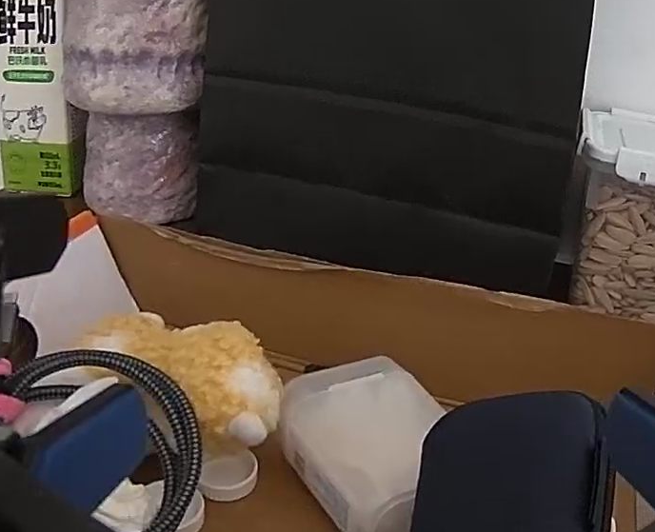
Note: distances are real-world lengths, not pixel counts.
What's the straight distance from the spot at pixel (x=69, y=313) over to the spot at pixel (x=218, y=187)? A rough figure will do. around 17 cm
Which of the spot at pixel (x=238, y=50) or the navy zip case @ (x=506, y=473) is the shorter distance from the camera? the navy zip case @ (x=506, y=473)
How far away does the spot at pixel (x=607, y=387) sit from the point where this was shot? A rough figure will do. around 33 cm
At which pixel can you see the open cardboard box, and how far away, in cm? (x=379, y=288), 35 cm
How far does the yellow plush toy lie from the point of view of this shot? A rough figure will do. around 28 cm
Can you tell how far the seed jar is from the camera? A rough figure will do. around 40 cm
